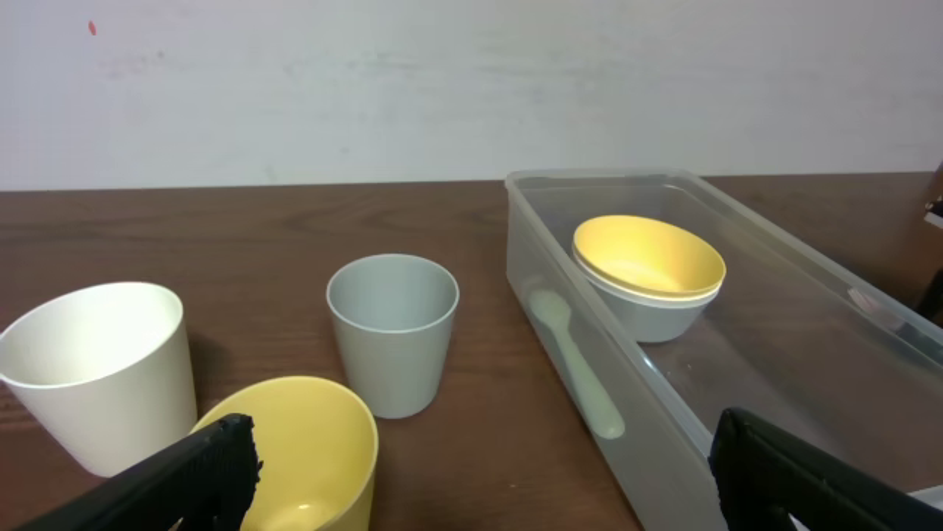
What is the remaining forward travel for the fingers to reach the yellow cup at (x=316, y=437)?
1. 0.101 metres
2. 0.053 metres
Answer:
1. 0.101 metres
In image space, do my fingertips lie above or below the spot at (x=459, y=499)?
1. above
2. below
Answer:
1. above
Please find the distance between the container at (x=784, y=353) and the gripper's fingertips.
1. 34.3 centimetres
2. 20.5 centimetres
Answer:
1. 34.3 centimetres
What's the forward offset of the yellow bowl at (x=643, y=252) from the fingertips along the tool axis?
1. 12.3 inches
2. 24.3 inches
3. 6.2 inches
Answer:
1. 12.3 inches
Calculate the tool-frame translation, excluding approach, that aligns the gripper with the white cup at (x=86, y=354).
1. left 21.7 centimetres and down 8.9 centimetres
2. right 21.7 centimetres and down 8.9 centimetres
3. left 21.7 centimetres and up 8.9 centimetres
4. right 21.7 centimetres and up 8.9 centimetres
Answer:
1. left 21.7 centimetres and down 8.9 centimetres
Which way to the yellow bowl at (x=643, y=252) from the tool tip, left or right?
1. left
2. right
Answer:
2. right
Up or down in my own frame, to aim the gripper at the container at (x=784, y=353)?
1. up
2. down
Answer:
2. down
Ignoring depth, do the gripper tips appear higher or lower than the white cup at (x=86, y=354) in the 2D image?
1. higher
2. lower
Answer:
2. lower
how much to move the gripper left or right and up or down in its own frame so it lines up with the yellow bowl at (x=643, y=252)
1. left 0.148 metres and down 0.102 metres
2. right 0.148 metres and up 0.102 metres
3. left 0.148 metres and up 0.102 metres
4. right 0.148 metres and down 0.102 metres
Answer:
4. right 0.148 metres and down 0.102 metres
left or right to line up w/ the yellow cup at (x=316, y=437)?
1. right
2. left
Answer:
2. left
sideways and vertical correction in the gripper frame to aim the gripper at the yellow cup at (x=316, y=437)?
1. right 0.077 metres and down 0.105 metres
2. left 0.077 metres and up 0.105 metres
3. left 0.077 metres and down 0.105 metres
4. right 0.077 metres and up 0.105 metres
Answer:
3. left 0.077 metres and down 0.105 metres
